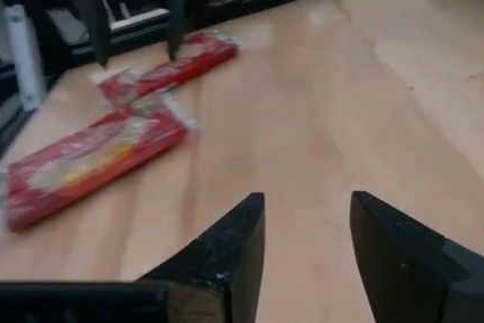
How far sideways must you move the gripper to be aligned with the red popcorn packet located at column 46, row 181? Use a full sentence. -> The left/right displacement of the red popcorn packet located at column 46, row 181 relative to the tool tip is 207 mm to the left.
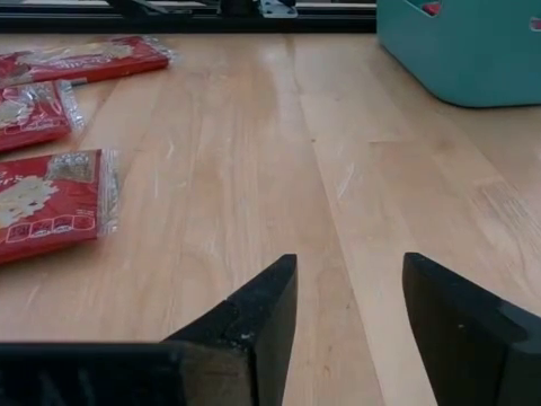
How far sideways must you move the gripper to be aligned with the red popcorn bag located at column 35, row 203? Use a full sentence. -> The left/right displacement of the red popcorn bag located at column 35, row 203 relative to the tool tip is 173 mm to the left.
